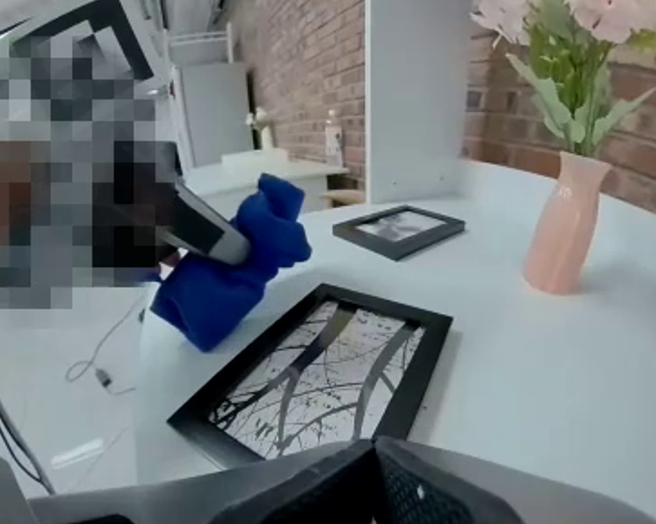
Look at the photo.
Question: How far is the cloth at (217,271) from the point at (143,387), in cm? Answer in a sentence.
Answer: They're about 9.3 centimetres apart.

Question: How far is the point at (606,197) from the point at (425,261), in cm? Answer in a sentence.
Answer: They're about 32.7 centimetres apart.

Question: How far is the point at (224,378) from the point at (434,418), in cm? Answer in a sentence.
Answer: They're about 12.1 centimetres apart.

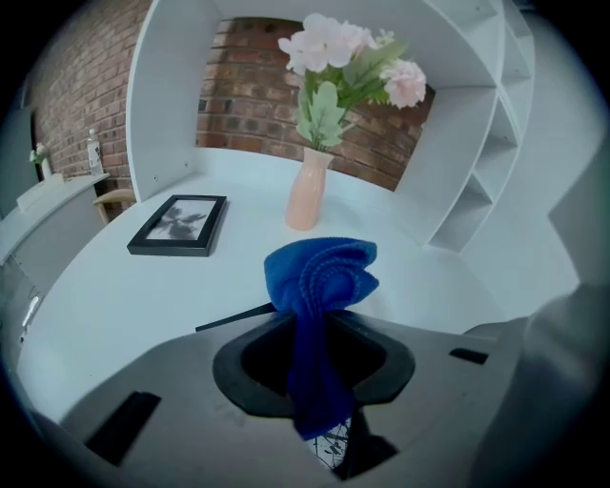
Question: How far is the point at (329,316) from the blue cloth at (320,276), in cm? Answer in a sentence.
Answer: They're about 2.8 centimetres apart.

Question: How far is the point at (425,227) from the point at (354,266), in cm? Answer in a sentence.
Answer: They're about 38.7 centimetres apart.

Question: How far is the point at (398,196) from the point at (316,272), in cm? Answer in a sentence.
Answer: They're about 50.5 centimetres apart.

